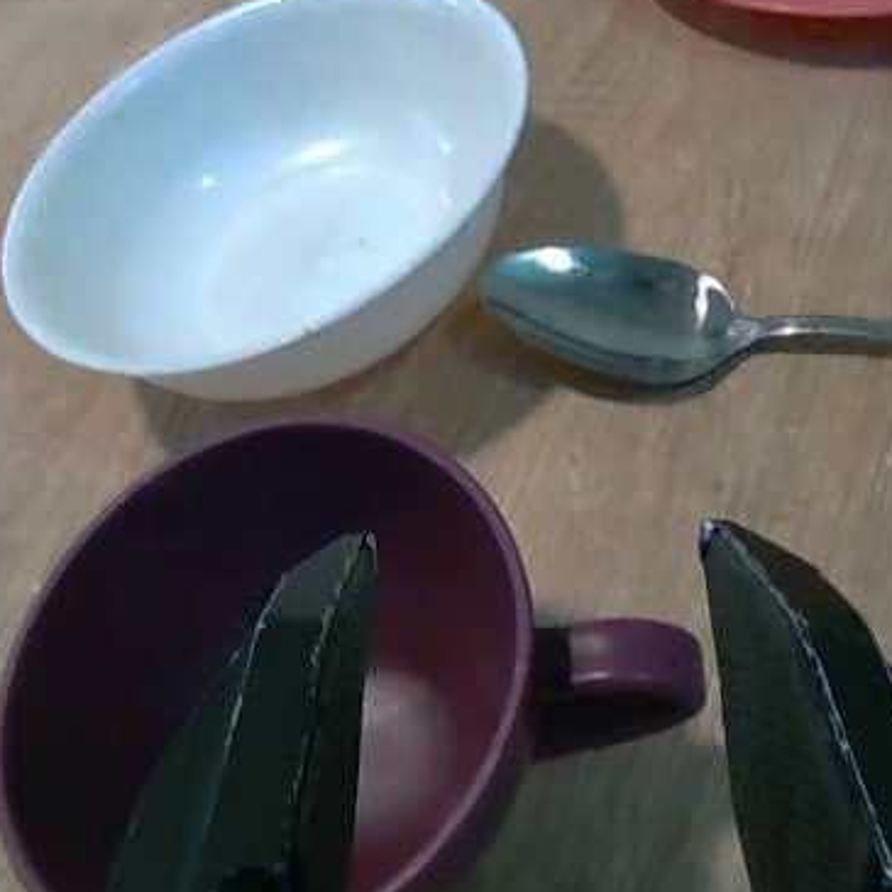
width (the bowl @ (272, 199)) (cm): 14.5
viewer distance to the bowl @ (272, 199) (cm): 32.1
